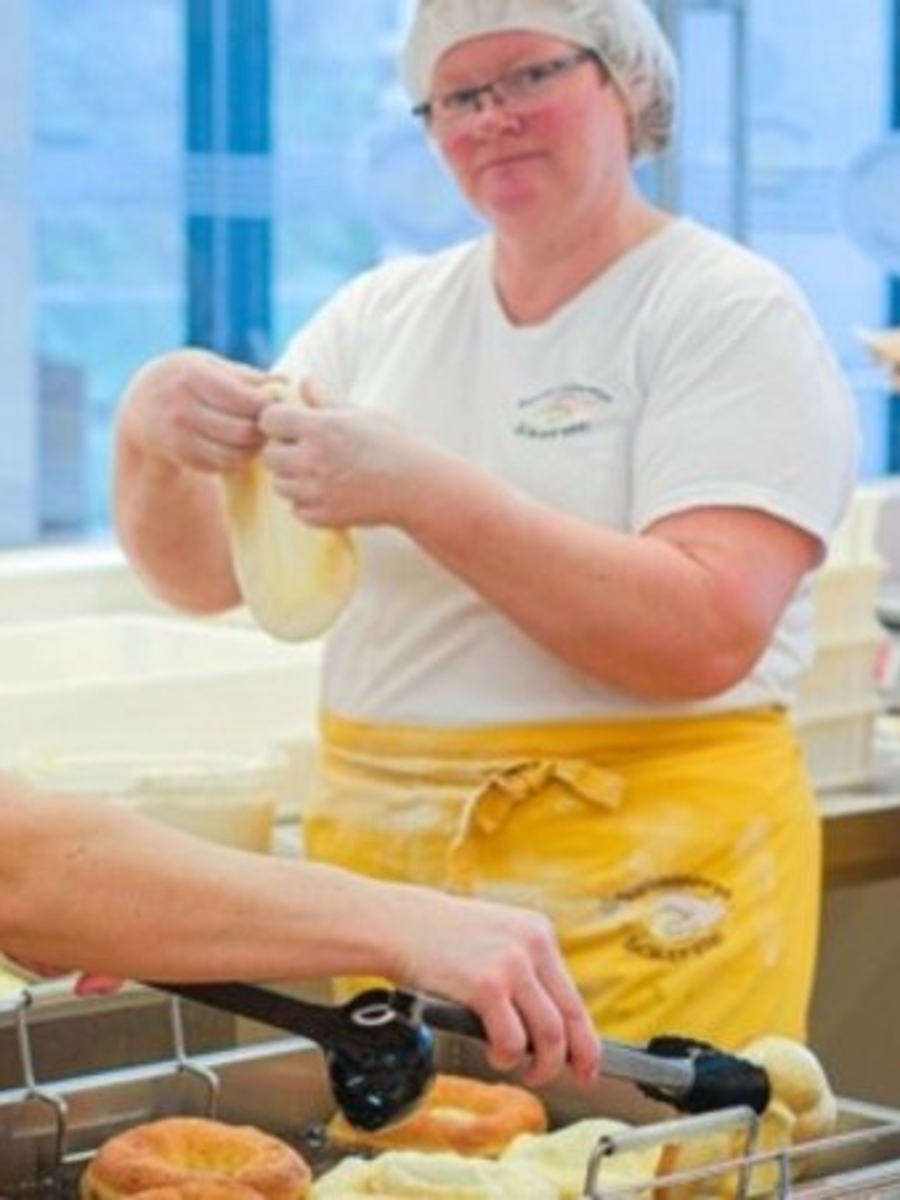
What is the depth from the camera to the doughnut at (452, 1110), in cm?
234.8
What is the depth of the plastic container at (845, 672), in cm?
398.6
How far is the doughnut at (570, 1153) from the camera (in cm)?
225.2
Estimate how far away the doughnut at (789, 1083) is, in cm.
218.0
